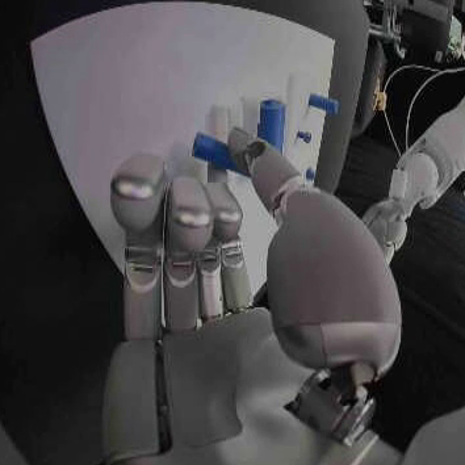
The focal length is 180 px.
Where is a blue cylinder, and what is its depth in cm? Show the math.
Pixel: (271, 124)
Edges: (259, 126), (284, 126)
Span in pixels = 284 - 259 = 25 px
Physical span ≈ 2.3 cm
Distance = focal length × physical span / span in pixels = 180 × 2.3 / 25 = 16.6 cm
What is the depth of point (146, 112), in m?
0.093
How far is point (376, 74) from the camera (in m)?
0.999
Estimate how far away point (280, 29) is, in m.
0.144
